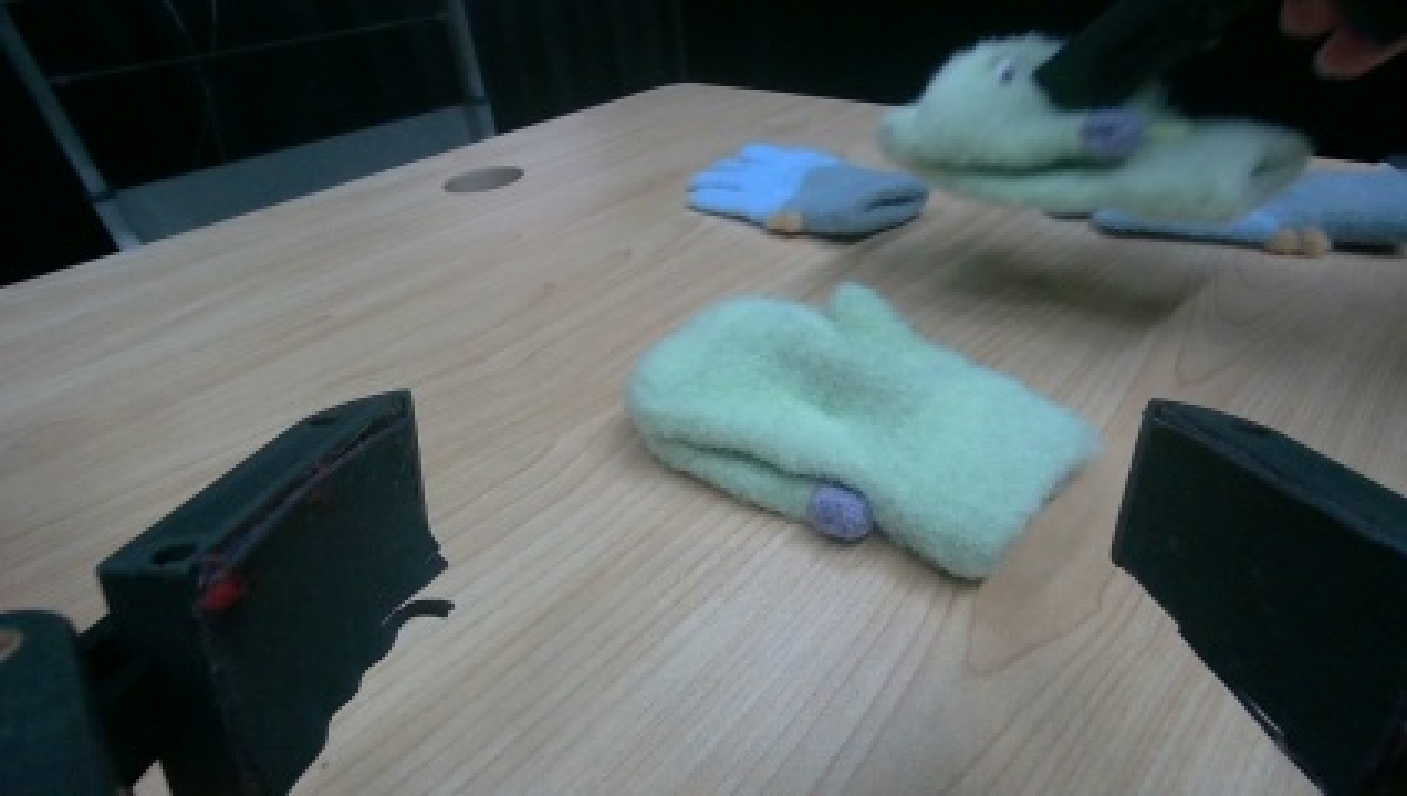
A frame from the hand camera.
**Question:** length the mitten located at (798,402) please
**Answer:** Probably 10.5 cm.

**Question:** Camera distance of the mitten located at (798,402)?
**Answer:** Depth: 19.0 cm.

